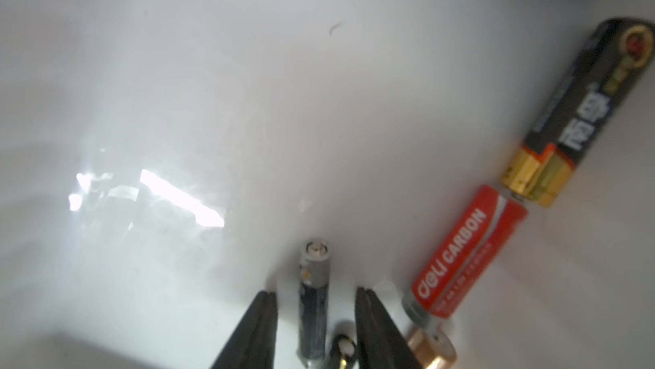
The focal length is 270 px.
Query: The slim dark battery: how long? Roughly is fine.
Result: approx. 0.05 meters
